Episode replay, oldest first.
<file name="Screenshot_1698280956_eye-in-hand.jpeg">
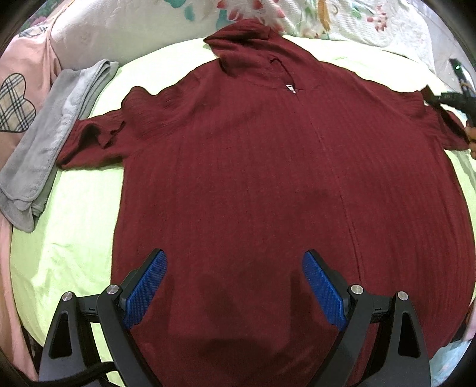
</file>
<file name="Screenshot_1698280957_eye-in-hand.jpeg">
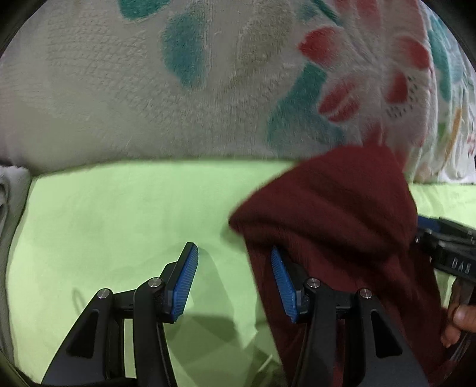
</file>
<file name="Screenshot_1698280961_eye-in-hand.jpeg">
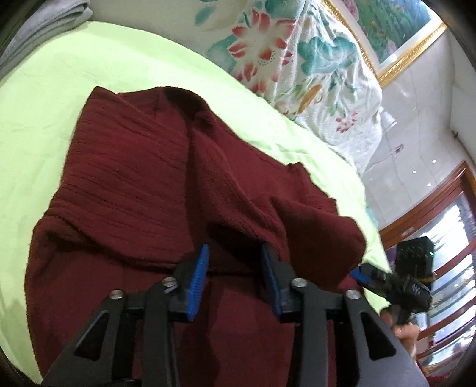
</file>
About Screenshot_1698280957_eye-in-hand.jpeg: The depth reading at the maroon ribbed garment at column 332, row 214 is 9 centimeters.
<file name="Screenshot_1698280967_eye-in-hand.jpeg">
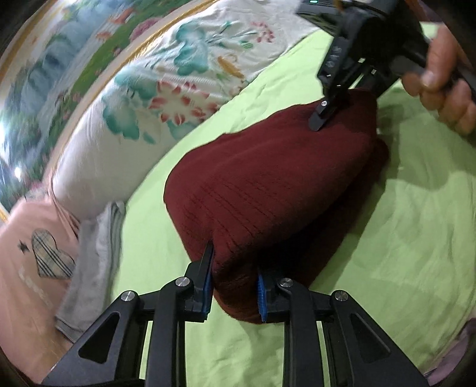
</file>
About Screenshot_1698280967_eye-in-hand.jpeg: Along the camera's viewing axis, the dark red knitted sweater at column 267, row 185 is 12 centimeters out.
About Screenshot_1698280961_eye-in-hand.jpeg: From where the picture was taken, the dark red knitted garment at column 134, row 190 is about 13 centimeters away.
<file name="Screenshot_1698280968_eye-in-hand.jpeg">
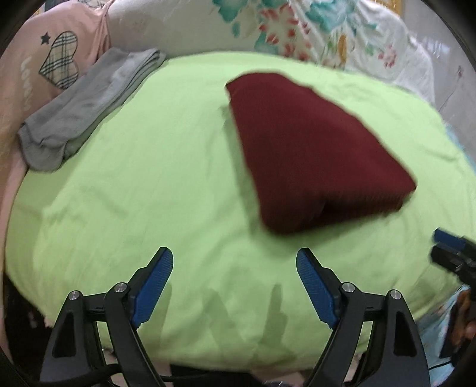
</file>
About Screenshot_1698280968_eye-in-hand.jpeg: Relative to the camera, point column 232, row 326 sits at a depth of 12 centimeters.
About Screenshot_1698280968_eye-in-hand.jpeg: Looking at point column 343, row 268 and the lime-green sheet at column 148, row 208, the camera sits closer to point column 343, row 268.
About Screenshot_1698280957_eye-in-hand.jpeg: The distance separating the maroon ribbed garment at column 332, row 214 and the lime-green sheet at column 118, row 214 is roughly 15 centimeters.
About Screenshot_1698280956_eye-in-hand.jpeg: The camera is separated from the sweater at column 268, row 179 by 17 centimeters.
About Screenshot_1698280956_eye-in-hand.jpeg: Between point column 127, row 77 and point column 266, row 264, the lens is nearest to point column 266, row 264.
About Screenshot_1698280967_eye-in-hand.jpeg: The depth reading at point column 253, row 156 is 15 centimeters.
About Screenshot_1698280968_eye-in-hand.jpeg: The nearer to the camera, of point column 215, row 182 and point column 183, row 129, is point column 215, row 182.
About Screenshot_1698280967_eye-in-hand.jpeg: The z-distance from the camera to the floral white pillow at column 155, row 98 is 50 centimeters.
